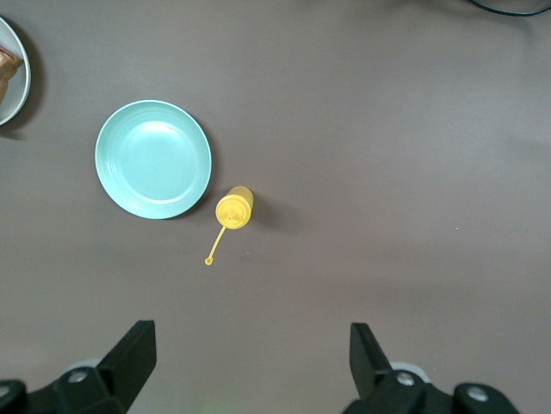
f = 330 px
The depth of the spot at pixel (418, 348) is 25.2 in.
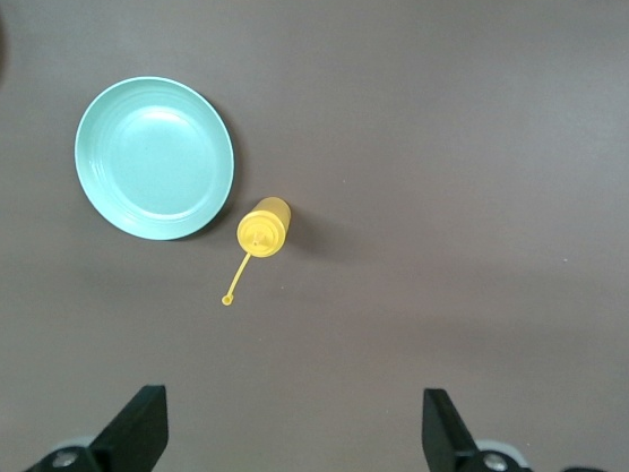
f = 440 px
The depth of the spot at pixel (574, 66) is 20.6 in.
